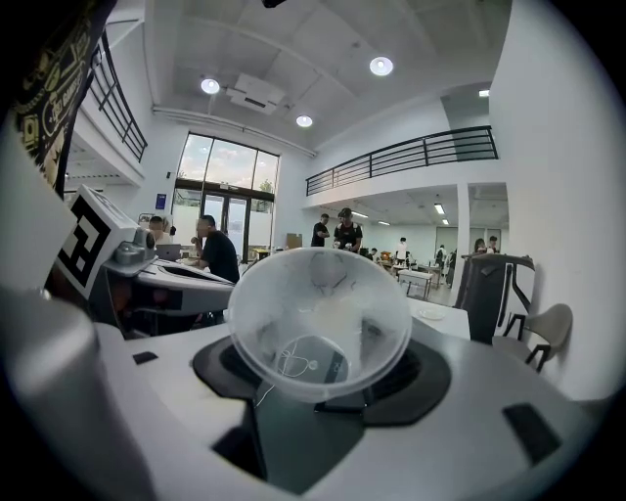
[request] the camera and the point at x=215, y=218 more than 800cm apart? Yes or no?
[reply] no
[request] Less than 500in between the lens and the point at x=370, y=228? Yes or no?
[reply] yes
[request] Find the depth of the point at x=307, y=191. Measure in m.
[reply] 6.138
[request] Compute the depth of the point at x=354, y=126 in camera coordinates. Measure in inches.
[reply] 159.7
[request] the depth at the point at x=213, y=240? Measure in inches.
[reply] 53.2
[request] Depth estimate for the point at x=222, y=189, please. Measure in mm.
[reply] 4433
